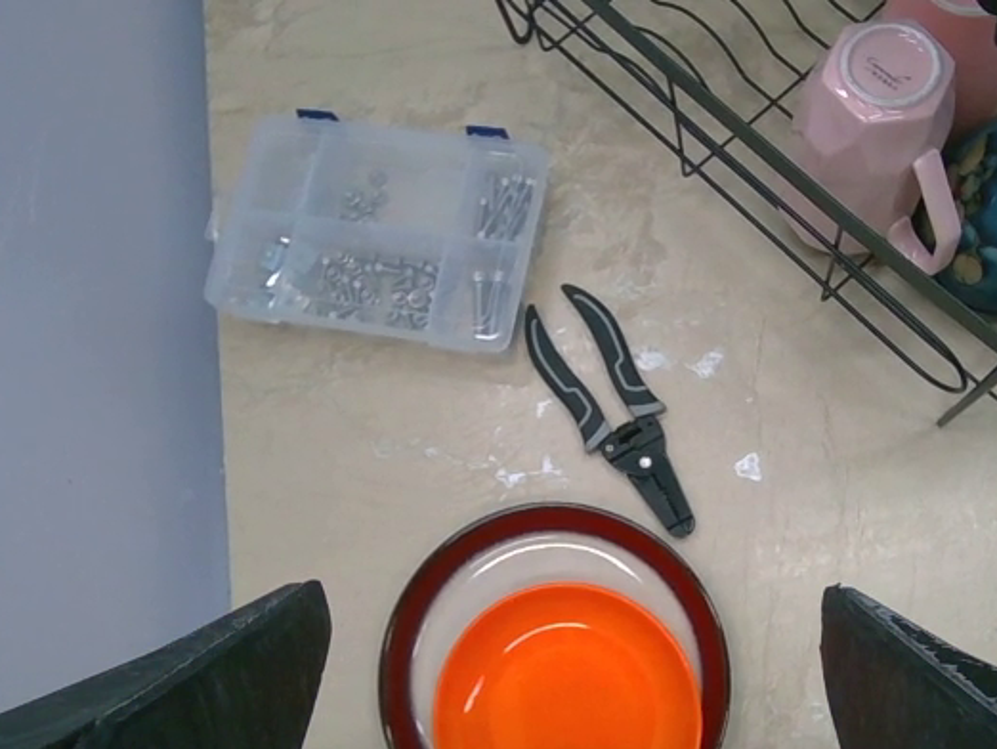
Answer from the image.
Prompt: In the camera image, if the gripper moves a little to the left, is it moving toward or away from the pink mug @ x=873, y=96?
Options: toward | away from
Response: away from

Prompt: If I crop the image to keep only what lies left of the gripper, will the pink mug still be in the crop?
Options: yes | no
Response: no

